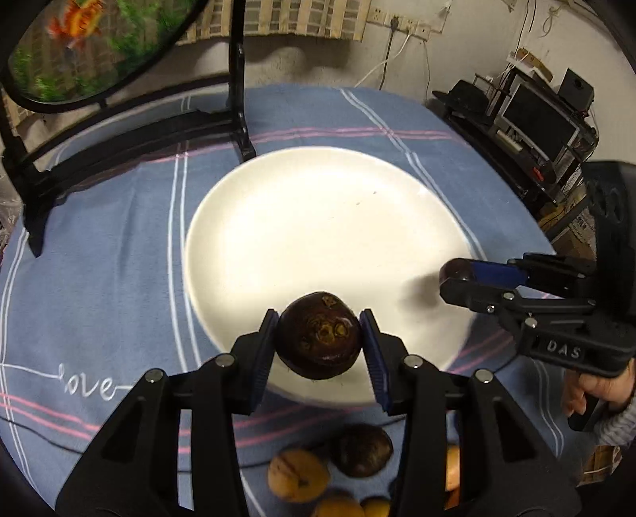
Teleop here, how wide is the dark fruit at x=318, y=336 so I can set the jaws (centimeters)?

4.0 cm

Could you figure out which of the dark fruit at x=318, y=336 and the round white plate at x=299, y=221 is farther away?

the round white plate

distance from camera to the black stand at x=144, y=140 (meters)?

0.230 m

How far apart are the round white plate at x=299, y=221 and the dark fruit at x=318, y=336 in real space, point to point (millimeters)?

149 mm

